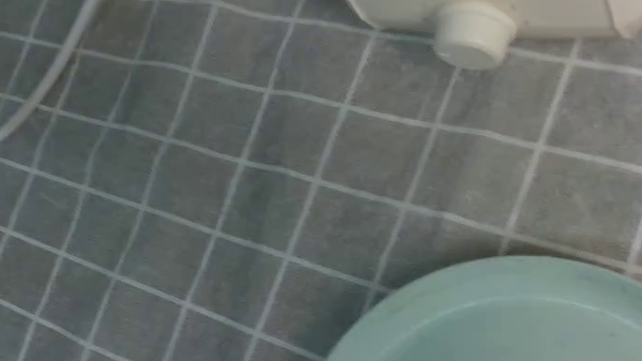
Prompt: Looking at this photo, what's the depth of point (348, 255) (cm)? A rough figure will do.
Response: 39 centimetres

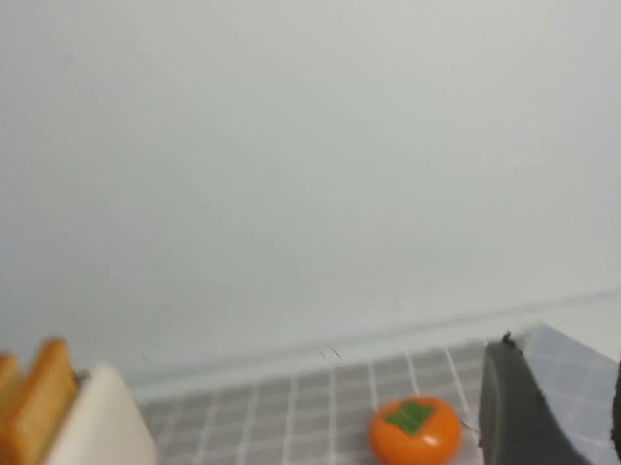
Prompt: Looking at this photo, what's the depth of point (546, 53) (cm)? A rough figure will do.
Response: 60 centimetres

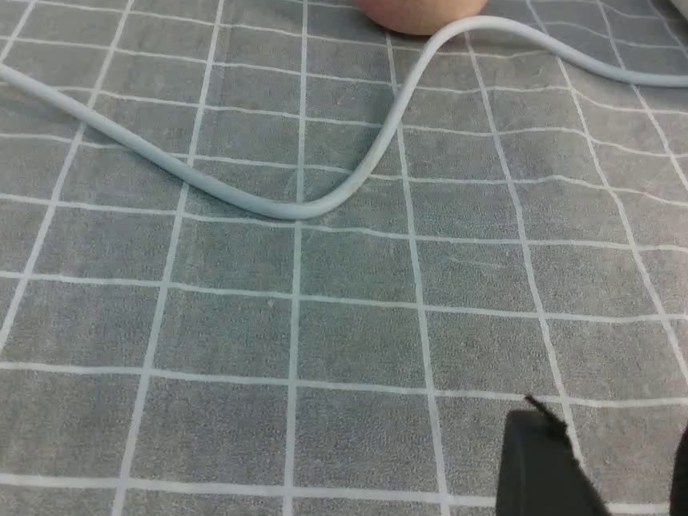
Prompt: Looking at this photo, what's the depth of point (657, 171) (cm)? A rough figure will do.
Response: 37 centimetres

